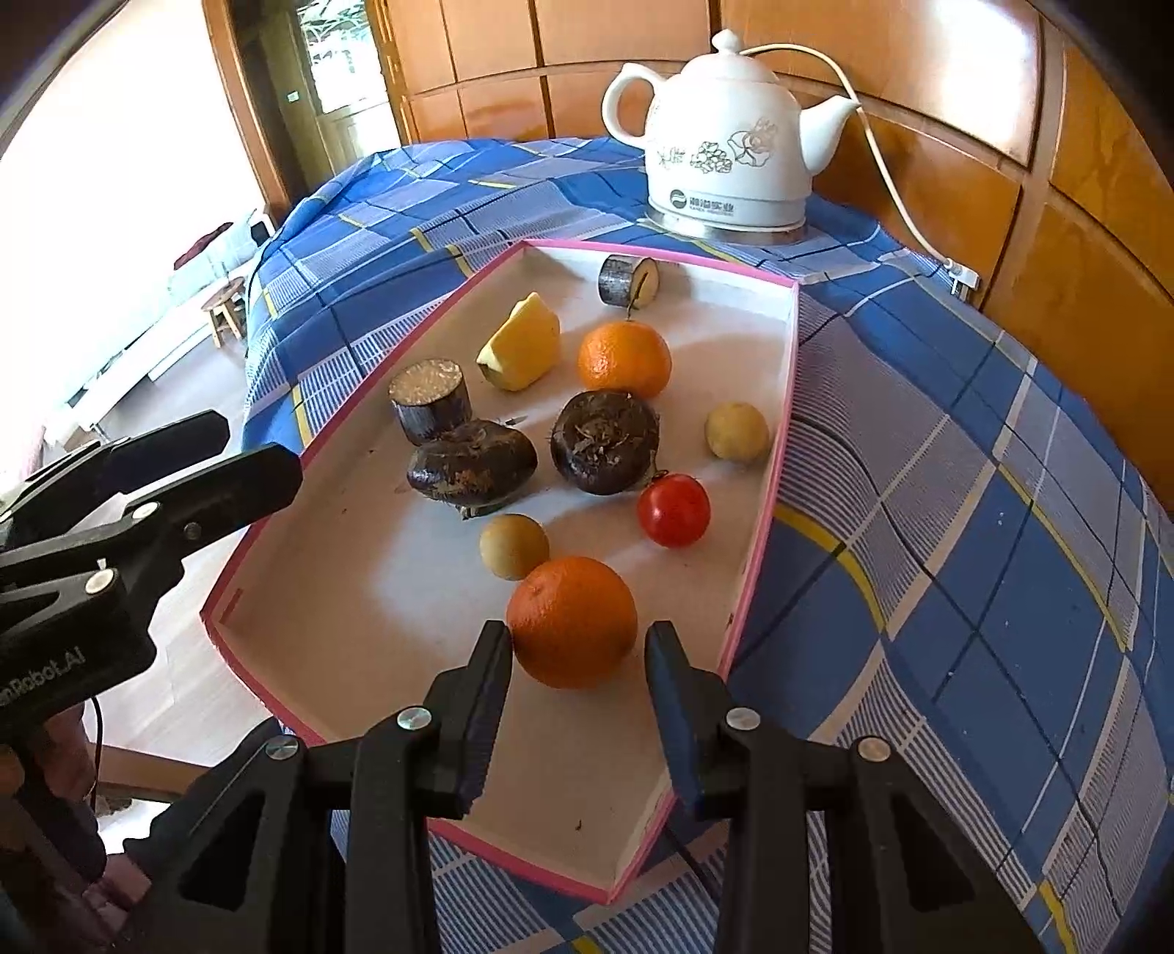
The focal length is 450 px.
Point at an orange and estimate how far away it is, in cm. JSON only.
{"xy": [572, 614], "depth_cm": 11.7}
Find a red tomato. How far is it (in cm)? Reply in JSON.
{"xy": [674, 505], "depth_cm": 15.1}
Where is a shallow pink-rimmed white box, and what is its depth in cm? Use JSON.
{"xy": [360, 591], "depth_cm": 16.7}
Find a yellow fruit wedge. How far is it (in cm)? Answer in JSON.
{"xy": [523, 349], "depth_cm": 20.4}
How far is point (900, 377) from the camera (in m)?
0.210
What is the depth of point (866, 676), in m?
0.124
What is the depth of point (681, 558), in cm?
16.2
